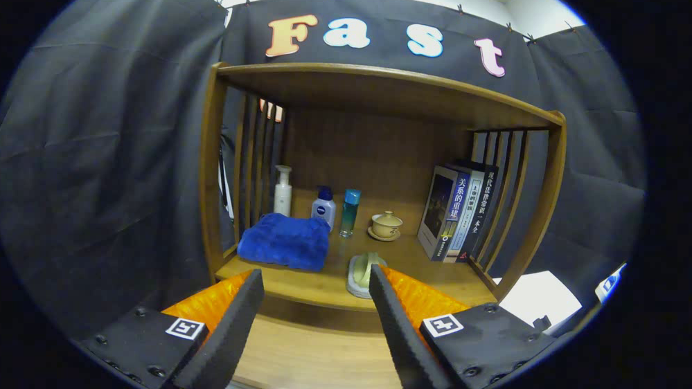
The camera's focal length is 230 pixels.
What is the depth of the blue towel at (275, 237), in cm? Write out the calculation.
Physical size ≈ 16.6 cm
Edge pixels: (244, 233), (328, 246)
Apparent size = √((328 − 244)² + (246 − 233)²) = 85 px
Depth = focal length × physical size ÷ apparent size = 230 × 16.6 ÷ 85 = 44.9 cm
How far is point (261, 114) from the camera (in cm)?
46.8
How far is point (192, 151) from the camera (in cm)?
103.4
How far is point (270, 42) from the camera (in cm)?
110.0
